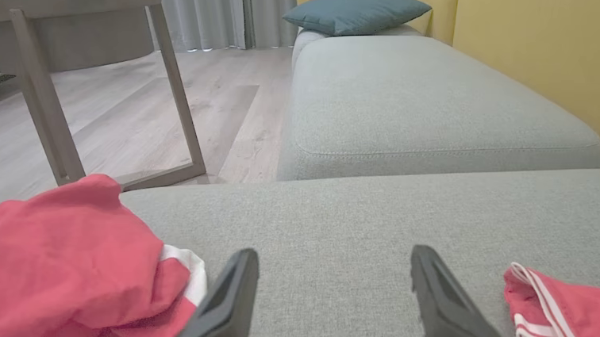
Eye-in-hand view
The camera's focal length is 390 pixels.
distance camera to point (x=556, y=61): 82.8 centimetres
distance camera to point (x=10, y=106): 231.4 centimetres
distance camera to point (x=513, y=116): 65.7 centimetres
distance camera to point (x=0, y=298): 19.3 centimetres
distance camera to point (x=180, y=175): 129.8 centimetres
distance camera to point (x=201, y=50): 374.8 centimetres
